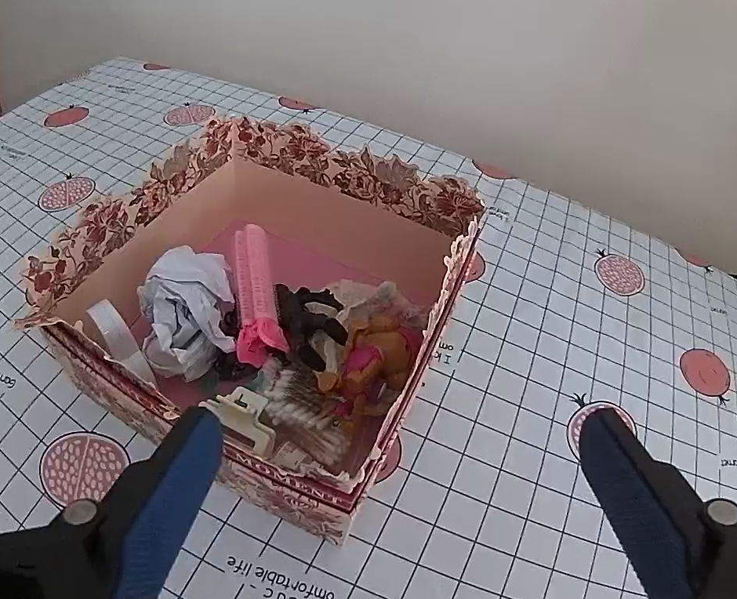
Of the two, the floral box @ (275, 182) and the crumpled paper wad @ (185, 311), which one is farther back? floral box
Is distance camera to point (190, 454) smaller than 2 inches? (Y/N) N.
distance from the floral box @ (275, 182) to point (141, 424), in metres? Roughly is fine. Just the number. 0.23
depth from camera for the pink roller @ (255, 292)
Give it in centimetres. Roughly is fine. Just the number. 33
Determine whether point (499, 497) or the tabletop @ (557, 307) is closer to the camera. point (499, 497)
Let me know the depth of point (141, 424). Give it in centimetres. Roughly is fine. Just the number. 27
